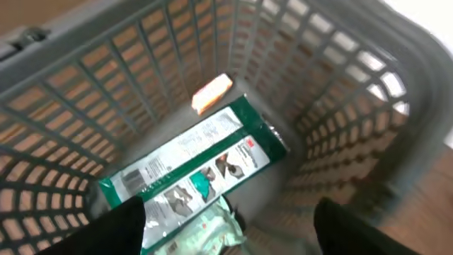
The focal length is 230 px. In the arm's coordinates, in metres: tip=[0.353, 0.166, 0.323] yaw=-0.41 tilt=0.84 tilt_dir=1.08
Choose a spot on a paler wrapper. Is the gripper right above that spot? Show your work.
Paler wrapper: at (205, 230)
Where the gripper would land: (210, 216)
Gap right in the picture ≈ -0.006 m
Gap up in the picture ≈ -0.020 m
Picture right, in the arm's axes = (cos(yaw), sin(yaw)) = (cos(-0.41), sin(-0.41)) = (0.917, -0.399)
Picture up, in the arm's axes = (-sin(yaw), cos(yaw)) = (0.399, 0.917)
Move = gap right * picture right + gap up * picture up = -0.006 * (0.917, -0.399) + (-0.020) * (0.399, 0.917) = (-0.013, -0.016) m
Goal = tip + move = (0.353, 0.166) + (-0.013, -0.016) = (0.340, 0.150) m
Length of the move = sqrt((-0.013)^2 + (-0.016)^2) = 0.021 m
Lined up (within 0.02 m)? 0.021 >= 0.02, so no
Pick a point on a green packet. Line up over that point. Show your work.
Green packet: at (191, 166)
Where the gripper would land: (210, 216)
Gap right in the picture ≈ -0.035 m
Gap up in the picture ≈ 0.078 m
Picture right, in the arm's axes = (cos(yaw), sin(yaw)) = (cos(-0.41), sin(-0.41)) = (0.917, -0.399)
Picture up, in the arm's axes = (-sin(yaw), cos(yaw)) = (0.399, 0.917)
Move = gap right * picture right + gap up * picture up = -0.035 * (0.917, -0.399) + 0.078 * (0.399, 0.917) = (-0.001, 0.085) m
Goal = tip + move = (0.353, 0.166) + (-0.001, 0.085) = (0.352, 0.251) m
Length of the move = sqrt((-0.001)^2 + 0.085^2) = 0.085 m
Lined up to begin with (within 0.02 m)? 0.085 >= 0.02, so no
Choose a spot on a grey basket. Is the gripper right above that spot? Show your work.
Grey basket: at (340, 92)
Where the gripper would land: (210, 216)
Gap right in the picture ≈ 0.161 m
Gap up in the picture ≈ 0.152 m
Picture right, in the arm's axes = (cos(yaw), sin(yaw)) = (cos(-0.41), sin(-0.41)) = (0.917, -0.399)
Picture up, in the arm's axes = (-sin(yaw), cos(yaw)) = (0.399, 0.917)
Move = gap right * picture right + gap up * picture up = 0.161 * (0.917, -0.399) + 0.152 * (0.399, 0.917) = (0.208, 0.075) m
Goal = tip + move = (0.353, 0.166) + (0.208, 0.075) = (0.561, 0.241) m
Length of the move = sqrt(0.208^2 + 0.075^2) = 0.221 m
Lined up (within 0.02 m)? 0.221 >= 0.02, so no
